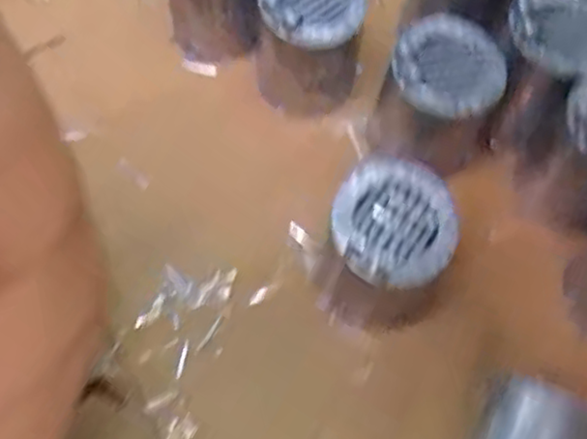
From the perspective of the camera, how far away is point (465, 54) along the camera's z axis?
0.56 metres

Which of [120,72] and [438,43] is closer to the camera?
[438,43]

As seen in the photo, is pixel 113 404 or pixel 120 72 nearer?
pixel 113 404

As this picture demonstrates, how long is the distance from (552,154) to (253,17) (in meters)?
0.27

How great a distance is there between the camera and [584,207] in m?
0.57

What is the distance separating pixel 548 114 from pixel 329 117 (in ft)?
0.61

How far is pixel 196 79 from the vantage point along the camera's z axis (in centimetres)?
69.6

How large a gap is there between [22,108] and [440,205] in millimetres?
304

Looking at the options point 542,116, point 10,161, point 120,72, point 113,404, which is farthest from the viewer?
point 120,72

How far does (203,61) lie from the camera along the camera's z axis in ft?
2.15

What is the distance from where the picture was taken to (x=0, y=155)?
0.895 feet

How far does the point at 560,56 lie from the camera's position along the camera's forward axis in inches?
21.74

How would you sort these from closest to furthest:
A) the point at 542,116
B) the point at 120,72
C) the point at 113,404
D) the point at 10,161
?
the point at 10,161 → the point at 113,404 → the point at 542,116 → the point at 120,72

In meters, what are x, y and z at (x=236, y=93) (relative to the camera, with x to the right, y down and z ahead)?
(-0.054, -0.120, 0.677)

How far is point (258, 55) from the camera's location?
62.4 cm

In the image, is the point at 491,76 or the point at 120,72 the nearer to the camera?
the point at 491,76

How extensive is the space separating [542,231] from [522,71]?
13.4 centimetres

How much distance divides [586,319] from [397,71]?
0.864 ft

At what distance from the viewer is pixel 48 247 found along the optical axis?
282 millimetres

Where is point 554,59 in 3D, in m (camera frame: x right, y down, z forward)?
(0.202, -0.124, 0.553)

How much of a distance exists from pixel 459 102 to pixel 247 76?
0.710 feet

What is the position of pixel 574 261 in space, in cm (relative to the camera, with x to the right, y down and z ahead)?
(23.0, 3.4, 58.8)

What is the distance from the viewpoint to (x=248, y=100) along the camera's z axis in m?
0.67
